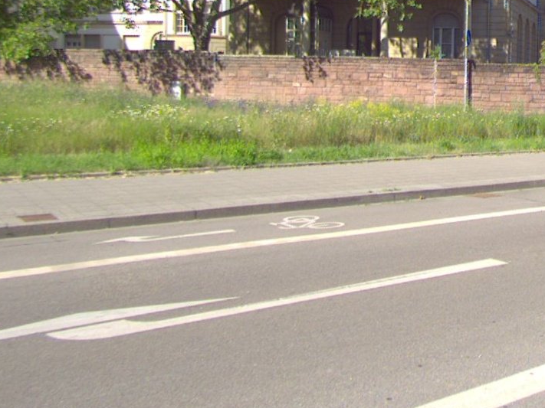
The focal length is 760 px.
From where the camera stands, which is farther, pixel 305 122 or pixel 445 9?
pixel 445 9

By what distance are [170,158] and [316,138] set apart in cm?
409

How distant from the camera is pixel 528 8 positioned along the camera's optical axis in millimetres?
42951

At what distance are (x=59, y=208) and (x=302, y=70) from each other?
21.2m

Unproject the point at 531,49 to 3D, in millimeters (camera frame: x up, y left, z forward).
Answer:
(9121, -16025, 44910)

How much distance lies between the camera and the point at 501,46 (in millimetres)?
38403

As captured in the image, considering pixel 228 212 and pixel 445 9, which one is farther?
pixel 445 9

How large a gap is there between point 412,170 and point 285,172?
2.22 meters

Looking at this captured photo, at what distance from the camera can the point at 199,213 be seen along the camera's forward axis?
31.5ft

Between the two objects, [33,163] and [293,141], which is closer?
[33,163]

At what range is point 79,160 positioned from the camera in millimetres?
12383

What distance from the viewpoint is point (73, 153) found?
43.7 feet

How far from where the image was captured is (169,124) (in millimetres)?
14357

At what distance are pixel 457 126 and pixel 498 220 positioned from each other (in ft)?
30.0

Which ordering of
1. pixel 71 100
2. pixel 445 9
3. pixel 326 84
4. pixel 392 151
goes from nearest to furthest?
1. pixel 392 151
2. pixel 71 100
3. pixel 326 84
4. pixel 445 9

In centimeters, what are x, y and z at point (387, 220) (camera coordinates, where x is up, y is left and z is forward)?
(-20, -138, 922)

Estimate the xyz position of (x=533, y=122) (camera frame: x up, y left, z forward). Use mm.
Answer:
(1963, -6737, 18922)

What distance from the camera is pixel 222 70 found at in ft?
103

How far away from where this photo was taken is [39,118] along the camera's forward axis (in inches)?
573

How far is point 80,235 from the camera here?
339 inches

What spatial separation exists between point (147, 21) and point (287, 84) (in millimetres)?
47997

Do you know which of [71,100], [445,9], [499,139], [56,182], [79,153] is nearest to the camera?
[56,182]

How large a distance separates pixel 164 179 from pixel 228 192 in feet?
4.73
